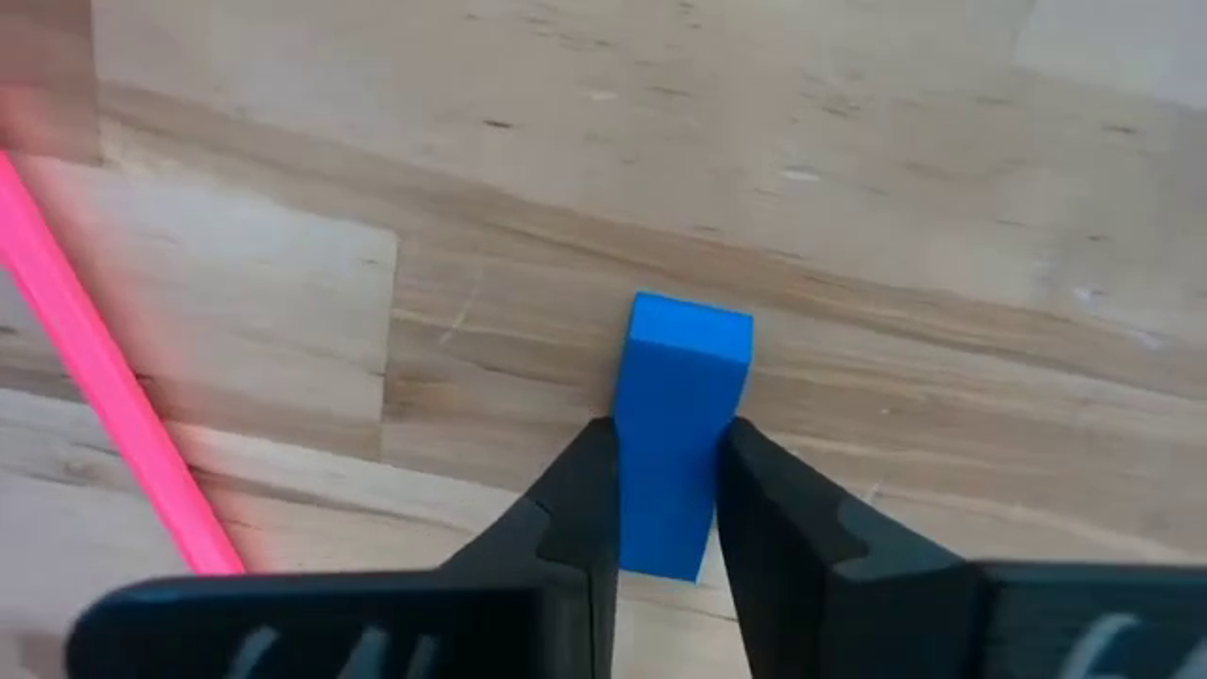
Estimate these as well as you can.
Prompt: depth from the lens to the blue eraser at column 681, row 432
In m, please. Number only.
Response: 0.097

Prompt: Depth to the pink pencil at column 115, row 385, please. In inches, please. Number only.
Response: 3.9

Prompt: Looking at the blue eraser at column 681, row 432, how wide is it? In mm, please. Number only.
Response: 16

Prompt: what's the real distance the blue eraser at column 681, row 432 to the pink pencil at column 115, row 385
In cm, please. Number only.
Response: 9.3

